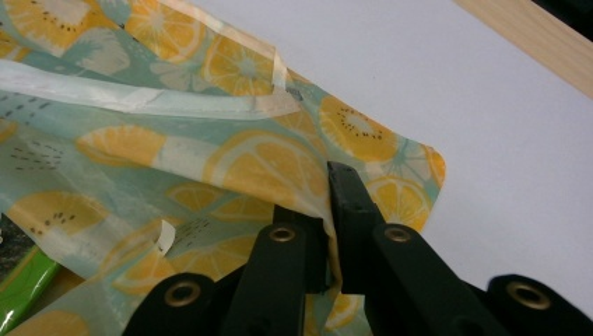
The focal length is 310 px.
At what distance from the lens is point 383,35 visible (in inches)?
8.12

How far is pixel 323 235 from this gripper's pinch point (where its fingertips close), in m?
0.034

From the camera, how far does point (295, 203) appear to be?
0.083 m

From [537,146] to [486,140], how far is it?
38 mm

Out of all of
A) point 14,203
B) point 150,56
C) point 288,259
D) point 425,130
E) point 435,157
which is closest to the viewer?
point 288,259

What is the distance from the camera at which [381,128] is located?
16.8 centimetres

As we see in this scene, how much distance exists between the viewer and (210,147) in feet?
0.302

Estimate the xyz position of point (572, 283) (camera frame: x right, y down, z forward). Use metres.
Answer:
(0.154, 0.064, 0.168)

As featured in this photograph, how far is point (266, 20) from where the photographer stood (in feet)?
0.636

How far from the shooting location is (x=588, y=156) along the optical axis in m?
0.200

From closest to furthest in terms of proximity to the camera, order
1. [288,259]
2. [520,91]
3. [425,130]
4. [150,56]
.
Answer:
1. [288,259]
2. [150,56]
3. [425,130]
4. [520,91]

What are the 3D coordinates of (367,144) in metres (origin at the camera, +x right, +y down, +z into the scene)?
(0.036, -0.012, 0.156)

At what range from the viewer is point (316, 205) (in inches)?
3.28

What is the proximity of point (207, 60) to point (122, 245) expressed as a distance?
0.313 feet

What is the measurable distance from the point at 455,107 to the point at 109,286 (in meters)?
0.204

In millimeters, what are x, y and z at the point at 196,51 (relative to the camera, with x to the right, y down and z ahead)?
(-49, -58, 151)

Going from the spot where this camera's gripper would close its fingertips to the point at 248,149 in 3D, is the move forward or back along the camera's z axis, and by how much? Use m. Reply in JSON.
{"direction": "back", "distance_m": 0.021}

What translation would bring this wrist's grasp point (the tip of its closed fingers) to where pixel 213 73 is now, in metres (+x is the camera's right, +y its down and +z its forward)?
(-0.048, -0.052, 0.033)

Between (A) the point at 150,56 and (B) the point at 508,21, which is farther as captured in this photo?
(B) the point at 508,21

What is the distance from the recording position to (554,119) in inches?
8.12

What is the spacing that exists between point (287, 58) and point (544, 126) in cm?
17.8

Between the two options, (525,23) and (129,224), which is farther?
(525,23)

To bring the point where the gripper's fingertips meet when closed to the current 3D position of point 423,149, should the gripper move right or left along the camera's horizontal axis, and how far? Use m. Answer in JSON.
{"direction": "right", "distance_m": 0.060}

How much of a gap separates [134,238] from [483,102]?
0.704 ft

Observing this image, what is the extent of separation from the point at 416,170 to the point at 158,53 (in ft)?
0.460

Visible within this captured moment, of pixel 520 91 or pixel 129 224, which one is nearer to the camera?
pixel 129 224

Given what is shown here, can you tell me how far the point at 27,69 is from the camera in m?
0.106
